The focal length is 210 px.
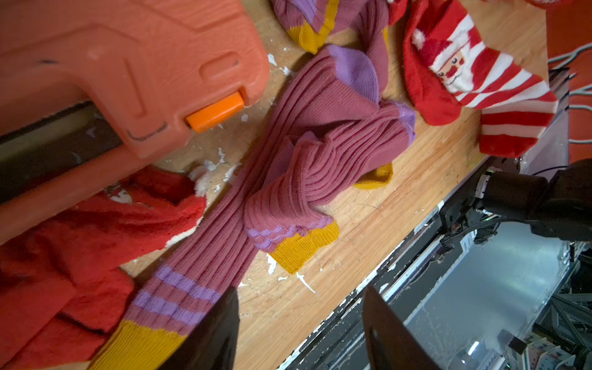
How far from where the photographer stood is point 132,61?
95mm

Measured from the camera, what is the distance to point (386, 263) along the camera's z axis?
0.916 ft

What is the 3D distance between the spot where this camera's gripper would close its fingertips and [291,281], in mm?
134

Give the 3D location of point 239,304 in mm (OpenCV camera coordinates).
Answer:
(-58, 113, 199)

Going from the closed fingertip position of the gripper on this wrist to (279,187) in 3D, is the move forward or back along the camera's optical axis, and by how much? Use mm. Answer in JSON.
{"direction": "forward", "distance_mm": 33}

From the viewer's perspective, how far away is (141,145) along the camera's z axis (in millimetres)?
100

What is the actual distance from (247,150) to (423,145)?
0.22 meters

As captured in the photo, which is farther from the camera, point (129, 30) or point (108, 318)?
point (108, 318)

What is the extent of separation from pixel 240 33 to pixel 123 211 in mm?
135

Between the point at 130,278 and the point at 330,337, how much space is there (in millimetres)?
223

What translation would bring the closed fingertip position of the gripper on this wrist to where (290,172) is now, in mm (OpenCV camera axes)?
(-5, -54, 27)

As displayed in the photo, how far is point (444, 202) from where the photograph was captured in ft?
1.02

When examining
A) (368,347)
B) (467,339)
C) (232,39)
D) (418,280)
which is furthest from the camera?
(467,339)

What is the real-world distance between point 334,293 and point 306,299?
0.119ft

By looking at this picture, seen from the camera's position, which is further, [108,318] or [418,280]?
[418,280]

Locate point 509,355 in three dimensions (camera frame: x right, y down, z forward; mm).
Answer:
(525, 414, 519)

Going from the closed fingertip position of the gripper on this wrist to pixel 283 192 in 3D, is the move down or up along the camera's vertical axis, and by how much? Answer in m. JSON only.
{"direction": "up", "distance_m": 0.043}

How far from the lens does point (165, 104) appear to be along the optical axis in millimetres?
102

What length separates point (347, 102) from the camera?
17.9 cm

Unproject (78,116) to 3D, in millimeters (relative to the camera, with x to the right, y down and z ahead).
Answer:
(-136, -36, 128)

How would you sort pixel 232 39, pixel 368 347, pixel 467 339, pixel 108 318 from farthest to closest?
pixel 467 339 > pixel 108 318 > pixel 232 39 > pixel 368 347

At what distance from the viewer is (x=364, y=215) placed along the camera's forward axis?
0.24 m

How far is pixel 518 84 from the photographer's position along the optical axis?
23.1 cm

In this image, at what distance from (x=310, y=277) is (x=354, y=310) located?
3.50 inches

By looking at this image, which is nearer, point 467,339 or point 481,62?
point 481,62

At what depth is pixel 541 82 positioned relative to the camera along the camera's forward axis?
0.23 metres

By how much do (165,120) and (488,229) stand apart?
19.48 inches
